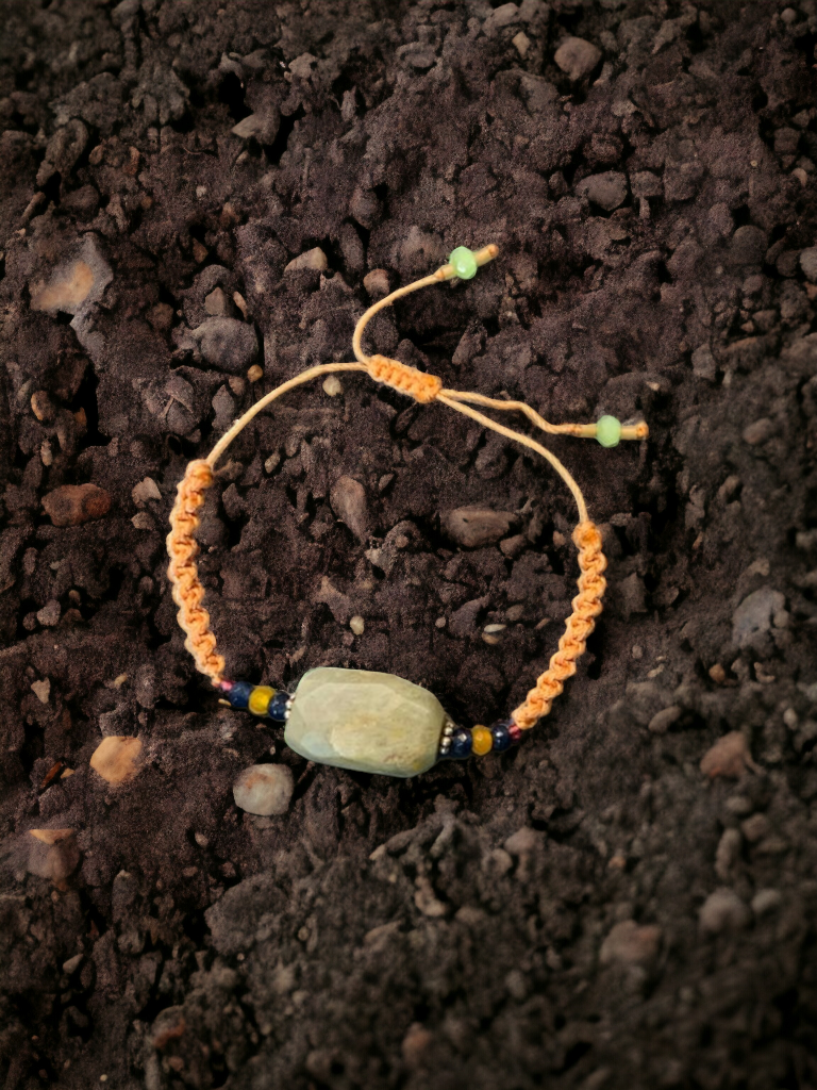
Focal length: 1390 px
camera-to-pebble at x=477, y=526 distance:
0.216 meters
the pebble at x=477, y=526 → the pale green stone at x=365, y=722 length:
0.035 meters
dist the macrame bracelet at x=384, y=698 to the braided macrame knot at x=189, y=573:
0.037 meters
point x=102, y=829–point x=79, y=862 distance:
0.006 meters
